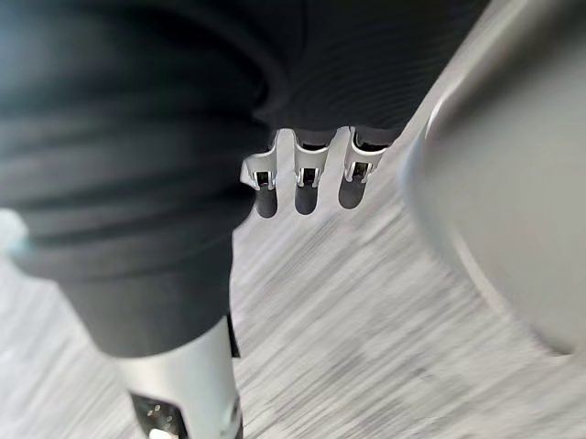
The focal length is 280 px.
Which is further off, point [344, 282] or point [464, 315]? Point [344, 282]
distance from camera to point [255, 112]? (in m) About 0.06 m
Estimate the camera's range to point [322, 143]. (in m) About 0.14 m
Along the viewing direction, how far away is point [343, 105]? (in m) About 0.08 m
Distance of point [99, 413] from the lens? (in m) About 1.03 m
